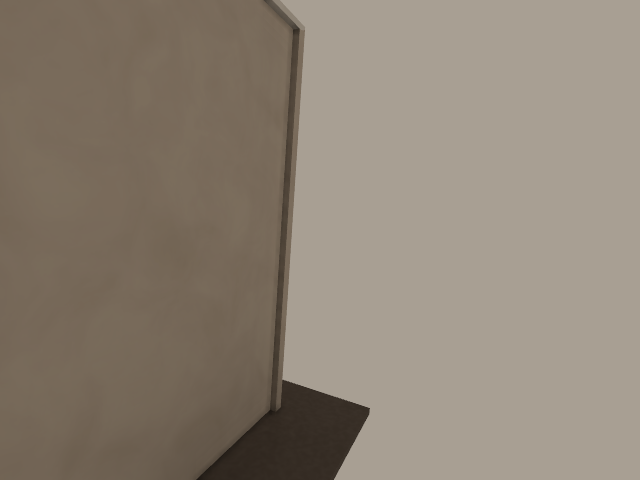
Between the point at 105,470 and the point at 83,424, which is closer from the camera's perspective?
the point at 83,424

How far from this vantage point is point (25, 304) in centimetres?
106.5

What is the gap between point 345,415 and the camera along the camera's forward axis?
2557 mm

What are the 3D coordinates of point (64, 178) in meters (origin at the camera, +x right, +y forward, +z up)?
(-0.839, 1.124, 0.202)

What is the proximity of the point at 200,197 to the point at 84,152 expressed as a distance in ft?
1.84

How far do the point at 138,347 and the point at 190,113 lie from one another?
105.6cm

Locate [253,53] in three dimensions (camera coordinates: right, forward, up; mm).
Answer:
(-373, 1918, 1045)

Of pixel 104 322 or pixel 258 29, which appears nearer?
pixel 104 322

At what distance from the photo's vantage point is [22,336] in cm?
106.7

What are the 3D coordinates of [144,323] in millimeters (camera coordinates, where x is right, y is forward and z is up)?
(-753, 1469, -358)

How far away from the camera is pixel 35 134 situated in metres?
1.04

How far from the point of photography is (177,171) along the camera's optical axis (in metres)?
1.53

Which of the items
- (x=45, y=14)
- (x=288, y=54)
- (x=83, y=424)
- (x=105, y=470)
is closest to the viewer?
(x=45, y=14)

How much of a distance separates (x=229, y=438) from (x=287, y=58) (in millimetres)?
2448

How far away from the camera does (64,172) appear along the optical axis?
112.2 cm

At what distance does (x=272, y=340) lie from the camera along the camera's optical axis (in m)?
2.48

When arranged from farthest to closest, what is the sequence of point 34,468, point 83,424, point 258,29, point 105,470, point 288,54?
point 288,54 > point 258,29 > point 105,470 > point 83,424 > point 34,468

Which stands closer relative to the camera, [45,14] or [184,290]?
[45,14]

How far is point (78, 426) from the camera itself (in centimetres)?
126.0

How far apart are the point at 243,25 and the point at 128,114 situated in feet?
2.96

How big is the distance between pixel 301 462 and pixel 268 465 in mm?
198

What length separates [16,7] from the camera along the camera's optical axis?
96.3 centimetres

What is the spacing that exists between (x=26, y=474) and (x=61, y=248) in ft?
2.45
